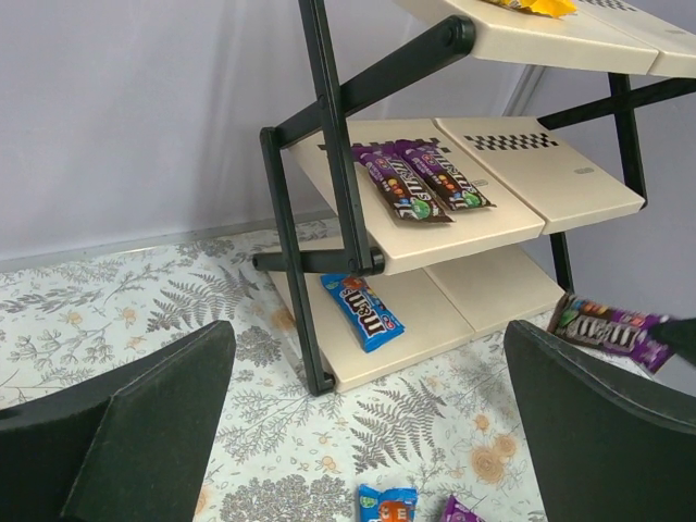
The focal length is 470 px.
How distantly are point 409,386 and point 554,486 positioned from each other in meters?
0.511

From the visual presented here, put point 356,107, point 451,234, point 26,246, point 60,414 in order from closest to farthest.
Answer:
1. point 60,414
2. point 356,107
3. point 451,234
4. point 26,246

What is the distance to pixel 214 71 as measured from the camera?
58.1cm

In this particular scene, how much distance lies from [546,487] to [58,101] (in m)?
0.589

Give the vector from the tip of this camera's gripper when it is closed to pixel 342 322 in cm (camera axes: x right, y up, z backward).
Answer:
(-1.5, -6.1, -47.4)

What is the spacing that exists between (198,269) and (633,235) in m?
0.713

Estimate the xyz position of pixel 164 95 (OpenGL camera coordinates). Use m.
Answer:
(-0.217, 0.197, -0.570)

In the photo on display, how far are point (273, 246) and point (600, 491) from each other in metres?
0.676

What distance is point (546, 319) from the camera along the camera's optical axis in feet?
2.501

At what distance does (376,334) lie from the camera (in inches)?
23.54

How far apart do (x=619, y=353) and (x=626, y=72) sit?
10.27 inches

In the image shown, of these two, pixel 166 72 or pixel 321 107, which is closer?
pixel 321 107

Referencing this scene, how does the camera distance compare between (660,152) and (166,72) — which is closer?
(166,72)

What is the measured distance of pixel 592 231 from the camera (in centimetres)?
83.5

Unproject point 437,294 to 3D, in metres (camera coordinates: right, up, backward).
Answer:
(0.138, -0.051, -0.708)

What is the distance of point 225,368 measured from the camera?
142 mm

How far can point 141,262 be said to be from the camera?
25.81 inches

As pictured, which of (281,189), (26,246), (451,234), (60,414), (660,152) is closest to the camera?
(60,414)

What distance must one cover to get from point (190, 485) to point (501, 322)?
0.646 metres

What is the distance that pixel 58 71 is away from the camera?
0.501 metres

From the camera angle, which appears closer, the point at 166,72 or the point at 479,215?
the point at 479,215

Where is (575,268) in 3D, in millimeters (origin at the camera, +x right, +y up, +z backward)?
(443, -14, -878)

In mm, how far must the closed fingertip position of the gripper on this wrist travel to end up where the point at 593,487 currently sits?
77

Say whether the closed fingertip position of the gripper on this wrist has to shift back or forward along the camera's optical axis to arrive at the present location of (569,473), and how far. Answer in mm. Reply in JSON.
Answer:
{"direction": "back", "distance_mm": 50}

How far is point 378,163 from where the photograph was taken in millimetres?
512

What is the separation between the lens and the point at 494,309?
0.715m

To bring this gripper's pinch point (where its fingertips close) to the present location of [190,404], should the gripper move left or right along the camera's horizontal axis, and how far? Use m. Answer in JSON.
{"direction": "left", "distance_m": 0.046}
